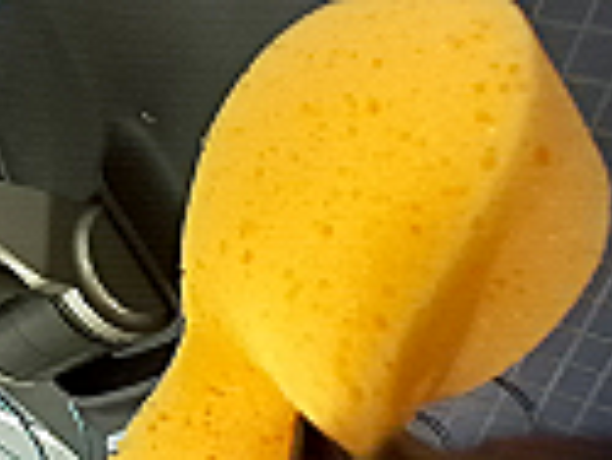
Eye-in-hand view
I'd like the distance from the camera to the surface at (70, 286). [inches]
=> approx. 11.5 inches
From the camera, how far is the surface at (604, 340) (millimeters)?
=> approx. 634 millimeters
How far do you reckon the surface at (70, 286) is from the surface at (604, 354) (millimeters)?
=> approx. 697 millimeters
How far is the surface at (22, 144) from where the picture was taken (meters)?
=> approx. 0.432 meters
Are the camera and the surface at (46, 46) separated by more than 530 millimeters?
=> no
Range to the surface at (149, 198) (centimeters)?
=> approx. 33.3 centimeters
